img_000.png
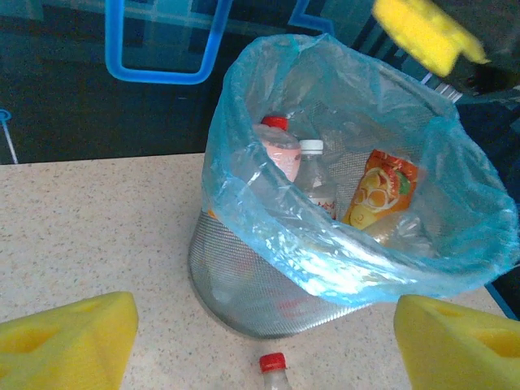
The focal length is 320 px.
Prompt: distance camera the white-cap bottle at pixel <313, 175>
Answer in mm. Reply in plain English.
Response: Estimated at 412 millimetres.

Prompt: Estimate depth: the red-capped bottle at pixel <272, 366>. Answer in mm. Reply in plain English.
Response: Maybe 356 millimetres.

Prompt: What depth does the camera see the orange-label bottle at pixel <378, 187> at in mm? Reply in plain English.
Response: Approximately 333 millimetres.

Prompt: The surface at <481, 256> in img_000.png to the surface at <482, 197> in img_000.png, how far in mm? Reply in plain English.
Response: Somewhere around 68 millimetres.

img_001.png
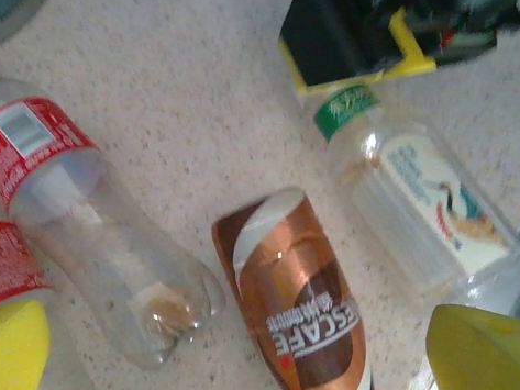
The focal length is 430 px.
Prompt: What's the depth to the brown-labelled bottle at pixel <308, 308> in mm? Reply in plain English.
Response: I'd estimate 203 millimetres.

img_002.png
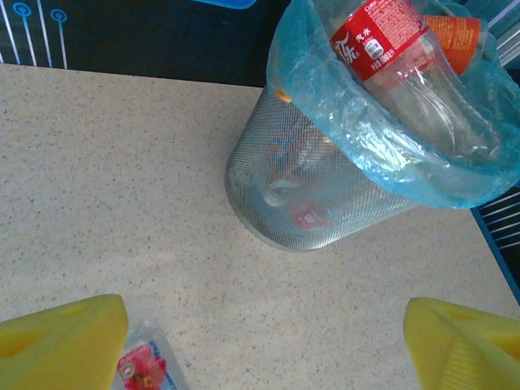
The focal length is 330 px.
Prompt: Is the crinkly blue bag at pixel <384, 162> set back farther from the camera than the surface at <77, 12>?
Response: no

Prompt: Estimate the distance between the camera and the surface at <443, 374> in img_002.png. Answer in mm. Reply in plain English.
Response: Around 74 millimetres.

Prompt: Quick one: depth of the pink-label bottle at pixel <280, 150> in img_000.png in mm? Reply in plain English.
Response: About 275 millimetres from the camera.

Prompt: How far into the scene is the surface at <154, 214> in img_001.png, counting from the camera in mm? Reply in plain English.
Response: Depth: 275 millimetres.

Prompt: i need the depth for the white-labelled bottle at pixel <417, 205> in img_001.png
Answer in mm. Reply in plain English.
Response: Close to 222 millimetres.

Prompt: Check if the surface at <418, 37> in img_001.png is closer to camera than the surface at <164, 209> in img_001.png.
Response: yes

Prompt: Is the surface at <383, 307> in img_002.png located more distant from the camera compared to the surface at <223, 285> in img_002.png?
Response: yes

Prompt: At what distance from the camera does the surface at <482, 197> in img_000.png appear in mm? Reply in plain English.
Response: Approximately 267 millimetres.

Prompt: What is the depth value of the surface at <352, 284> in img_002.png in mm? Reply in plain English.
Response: Estimated at 499 millimetres.

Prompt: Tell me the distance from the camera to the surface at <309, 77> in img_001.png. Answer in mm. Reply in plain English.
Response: 222 millimetres or so.

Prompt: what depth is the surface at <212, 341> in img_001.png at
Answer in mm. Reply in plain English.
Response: It's about 253 millimetres away.

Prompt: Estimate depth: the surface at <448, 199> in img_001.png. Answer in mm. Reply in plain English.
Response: The camera is 223 millimetres from the surface at <448, 199> in img_001.png.

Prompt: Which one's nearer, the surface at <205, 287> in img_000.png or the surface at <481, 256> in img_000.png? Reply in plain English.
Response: That's the surface at <481, 256> in img_000.png.

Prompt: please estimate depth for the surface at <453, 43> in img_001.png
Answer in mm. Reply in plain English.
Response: The surface at <453, 43> in img_001.png sits about 206 millimetres away.

